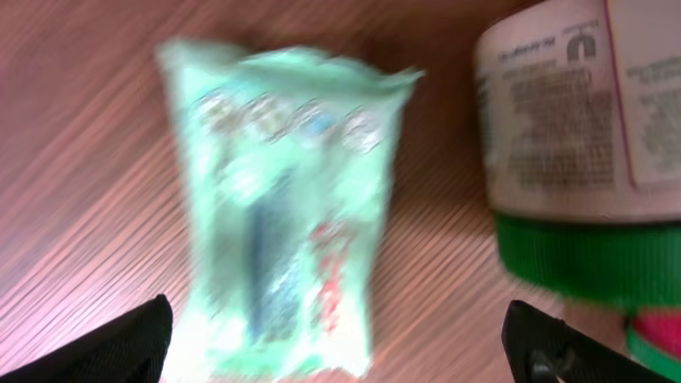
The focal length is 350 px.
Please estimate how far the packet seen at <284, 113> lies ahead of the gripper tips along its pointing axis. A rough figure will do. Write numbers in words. Fifty-one millimetres.
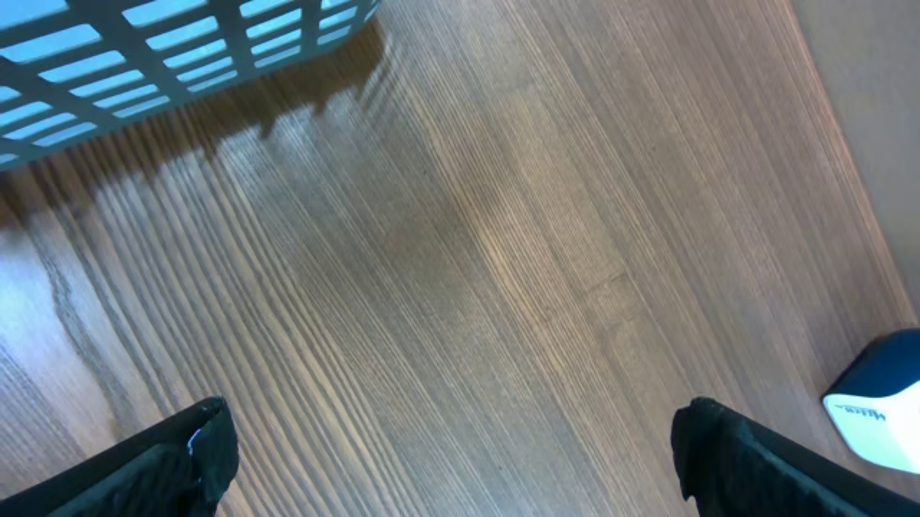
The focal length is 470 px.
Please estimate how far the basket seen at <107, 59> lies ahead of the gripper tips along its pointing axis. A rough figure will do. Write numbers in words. One hundred eighteen millimetres.
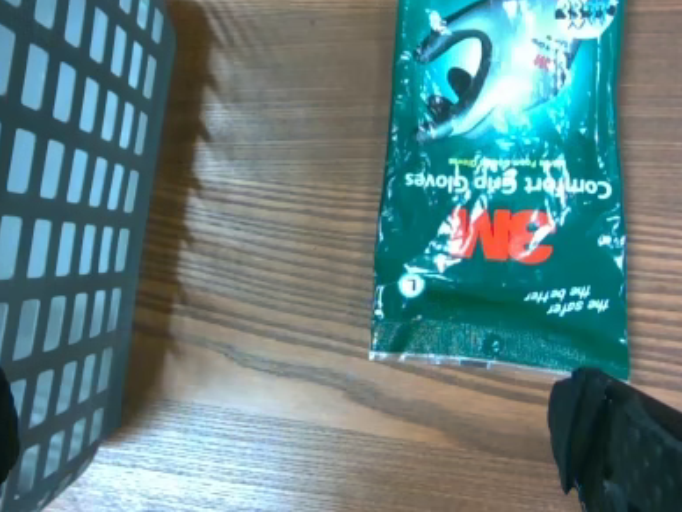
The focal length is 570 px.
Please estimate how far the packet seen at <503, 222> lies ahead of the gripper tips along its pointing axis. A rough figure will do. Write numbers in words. Two hundred twenty-one millimetres.
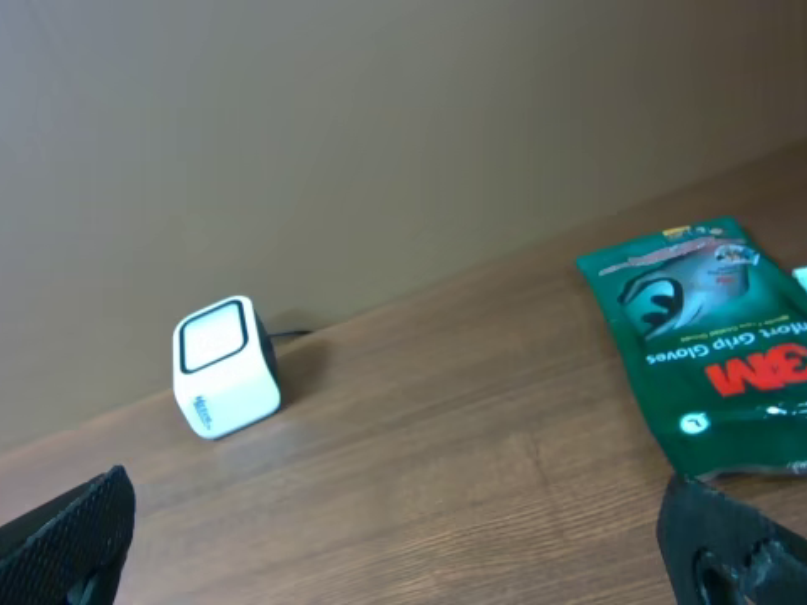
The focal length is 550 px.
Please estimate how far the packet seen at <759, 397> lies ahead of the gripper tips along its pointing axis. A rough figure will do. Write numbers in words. One hundred eighty-seven millimetres.
